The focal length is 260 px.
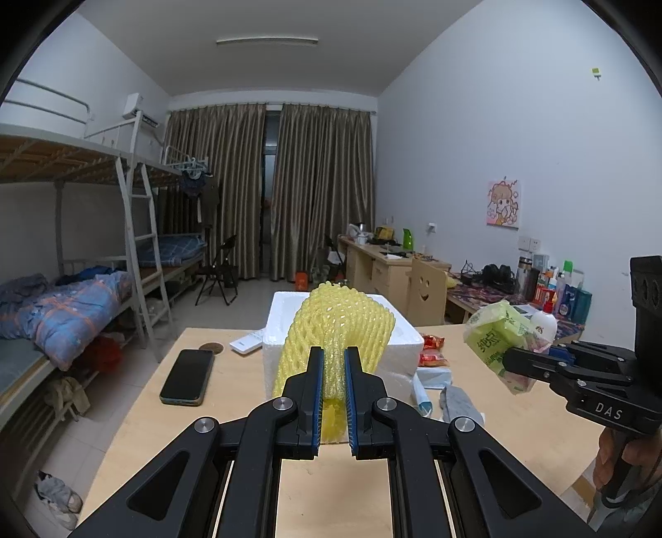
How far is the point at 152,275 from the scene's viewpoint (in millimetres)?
1546

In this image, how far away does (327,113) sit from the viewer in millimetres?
3169

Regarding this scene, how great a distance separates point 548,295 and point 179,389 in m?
1.399

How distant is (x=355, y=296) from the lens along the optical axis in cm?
16.6

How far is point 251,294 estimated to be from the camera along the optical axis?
3079 mm

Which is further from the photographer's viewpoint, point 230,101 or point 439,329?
point 230,101

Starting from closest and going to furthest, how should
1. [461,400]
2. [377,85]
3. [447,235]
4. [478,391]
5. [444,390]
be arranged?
[461,400] < [444,390] < [478,391] < [447,235] < [377,85]

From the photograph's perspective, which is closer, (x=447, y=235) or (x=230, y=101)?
(x=447, y=235)

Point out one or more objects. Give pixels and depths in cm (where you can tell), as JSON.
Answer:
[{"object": "remote", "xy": [246, 343], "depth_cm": 51.0}, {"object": "yellow foam net sleeve", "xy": [343, 327]}, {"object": "pack", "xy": [502, 339], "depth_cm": 15.0}, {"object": "open white foam box", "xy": [403, 331], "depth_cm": 29.1}, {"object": "black phone", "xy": [188, 377], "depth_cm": 37.3}, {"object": "grey cloth", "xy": [459, 403], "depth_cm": 32.9}]

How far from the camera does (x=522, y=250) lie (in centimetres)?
115.2

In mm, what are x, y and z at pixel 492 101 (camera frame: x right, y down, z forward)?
(1095, -1275, 1127)

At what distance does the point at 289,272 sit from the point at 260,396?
3368 millimetres

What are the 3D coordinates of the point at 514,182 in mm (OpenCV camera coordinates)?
(1086, -634, 1146)

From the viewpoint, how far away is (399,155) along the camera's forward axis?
2.724m

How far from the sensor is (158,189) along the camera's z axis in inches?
117.34

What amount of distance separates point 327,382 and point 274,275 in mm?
3660

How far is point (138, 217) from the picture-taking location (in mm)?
2618

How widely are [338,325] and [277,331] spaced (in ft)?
0.455
